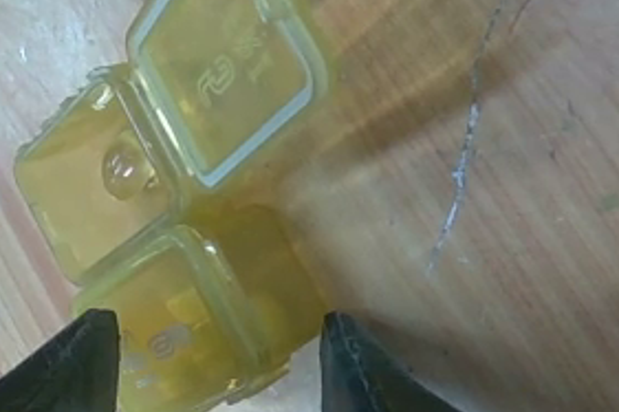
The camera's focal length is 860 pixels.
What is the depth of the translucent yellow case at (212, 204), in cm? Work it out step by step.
True size ≈ 6.0 cm
Endpoints: (132, 28), (286, 367)
Size in pixels = √((286 - 132)² + (367 - 28)²) = 372 px
Distance from the camera = focal length × true size / size in pixels = 860 × 6.0 / 372 = 13.9 cm
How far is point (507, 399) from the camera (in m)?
0.133
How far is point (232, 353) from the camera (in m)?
0.137
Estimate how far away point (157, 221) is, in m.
0.141
